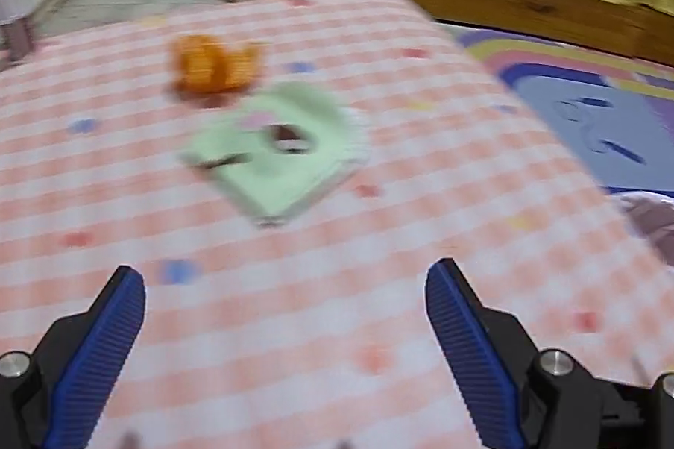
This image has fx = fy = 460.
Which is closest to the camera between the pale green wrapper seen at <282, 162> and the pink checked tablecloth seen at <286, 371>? the pink checked tablecloth
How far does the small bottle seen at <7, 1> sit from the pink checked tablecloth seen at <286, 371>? 34.8 cm
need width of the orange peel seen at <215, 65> 4.1 cm
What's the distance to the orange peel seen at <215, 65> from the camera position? 29.1 cm
